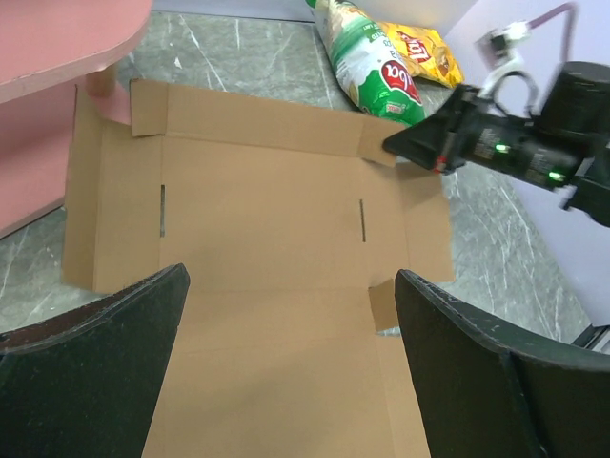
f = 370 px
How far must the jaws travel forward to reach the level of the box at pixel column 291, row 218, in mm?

233 mm

